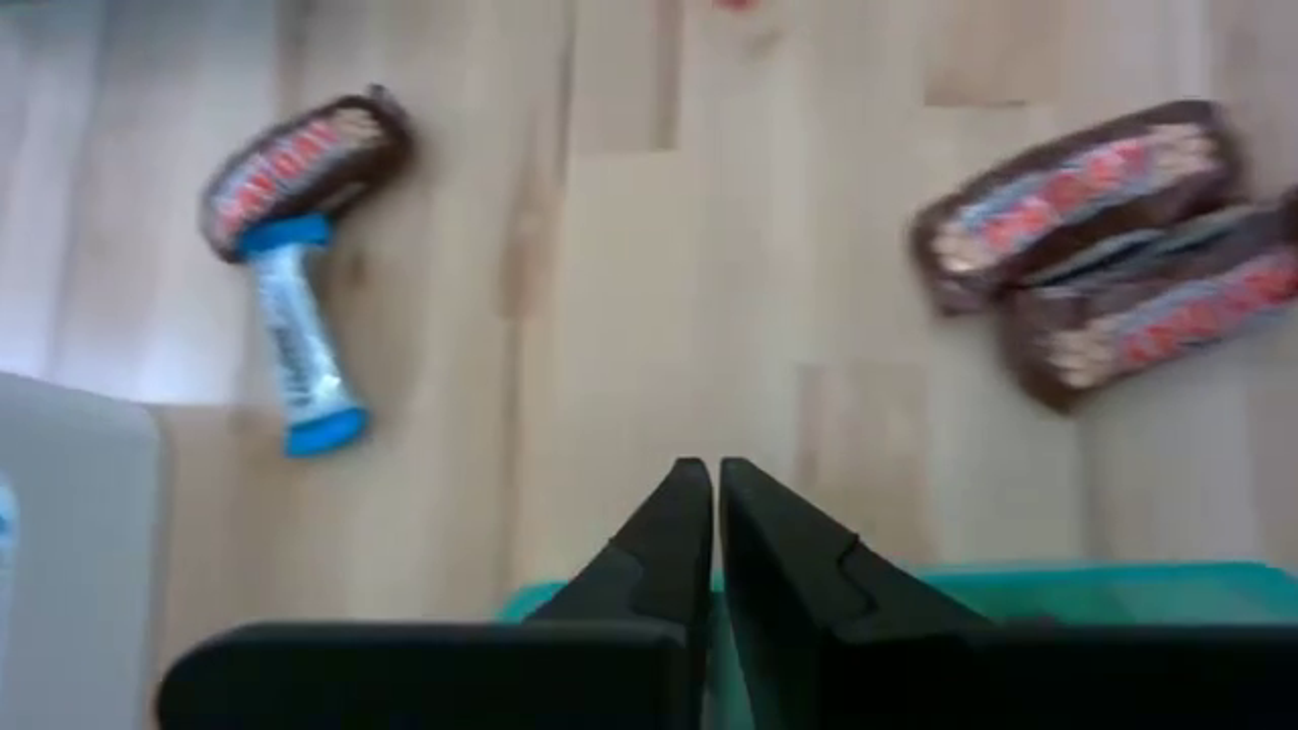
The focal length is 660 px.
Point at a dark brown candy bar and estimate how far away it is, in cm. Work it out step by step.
Location: (1146, 169)
Edge pixels: (1050, 142), (1093, 243)
Apparent span = √((1093 − 1050)² + (243 − 142)²) = 110 px
True span ≈ 3.4 cm
Depth = focal length × true span / apparent span = 660 × 3.4 / 110 = 20.4 cm
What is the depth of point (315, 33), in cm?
28.3
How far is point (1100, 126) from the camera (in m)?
0.20
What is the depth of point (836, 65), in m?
0.24
